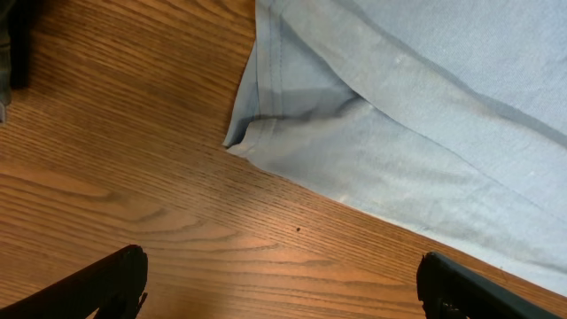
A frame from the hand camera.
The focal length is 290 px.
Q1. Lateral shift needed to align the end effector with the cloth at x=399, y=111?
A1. 3.0 in to the right

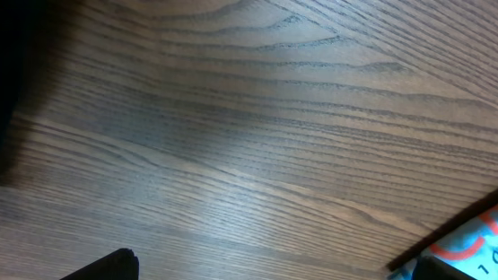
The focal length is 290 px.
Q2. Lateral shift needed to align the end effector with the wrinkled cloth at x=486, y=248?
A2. 7.5 in to the right

